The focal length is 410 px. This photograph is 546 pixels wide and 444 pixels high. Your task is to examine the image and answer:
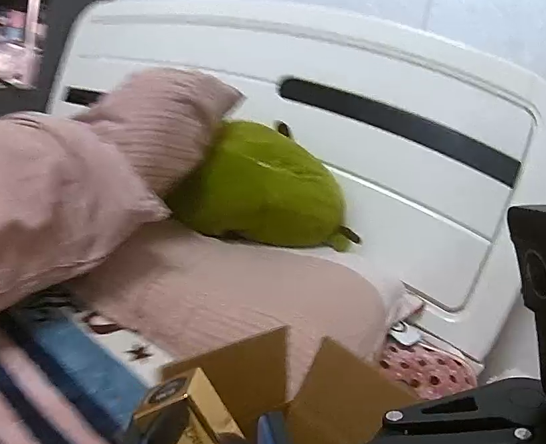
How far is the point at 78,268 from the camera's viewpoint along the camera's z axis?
50.2 cm

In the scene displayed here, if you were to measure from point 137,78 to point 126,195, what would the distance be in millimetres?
232

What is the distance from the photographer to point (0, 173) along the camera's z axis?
0.431 m

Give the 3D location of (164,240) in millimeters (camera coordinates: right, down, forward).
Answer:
(-177, 29, 661)

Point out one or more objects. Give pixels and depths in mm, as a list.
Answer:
- green plush (261,189): 698 mm
- pink pillow (168,118): 602 mm
- open carton (342,406): 308 mm
- headboard (409,85): 763 mm

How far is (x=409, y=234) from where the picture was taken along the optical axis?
2.509 feet

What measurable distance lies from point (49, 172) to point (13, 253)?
4.62 inches

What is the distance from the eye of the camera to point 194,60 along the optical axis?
0.996 meters

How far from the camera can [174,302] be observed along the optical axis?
0.530m

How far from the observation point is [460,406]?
0.471 ft

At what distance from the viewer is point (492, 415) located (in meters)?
0.127

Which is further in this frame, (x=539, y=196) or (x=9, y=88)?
(x=9, y=88)

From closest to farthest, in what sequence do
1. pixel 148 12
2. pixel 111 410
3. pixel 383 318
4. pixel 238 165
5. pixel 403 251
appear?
1. pixel 111 410
2. pixel 383 318
3. pixel 238 165
4. pixel 403 251
5. pixel 148 12

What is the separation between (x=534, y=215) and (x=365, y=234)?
0.704 m

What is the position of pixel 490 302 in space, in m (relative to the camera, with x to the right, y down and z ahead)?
(0.417, 0.126, 0.691)

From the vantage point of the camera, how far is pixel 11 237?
412 mm

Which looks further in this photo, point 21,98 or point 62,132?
point 21,98

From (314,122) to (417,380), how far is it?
0.539 metres
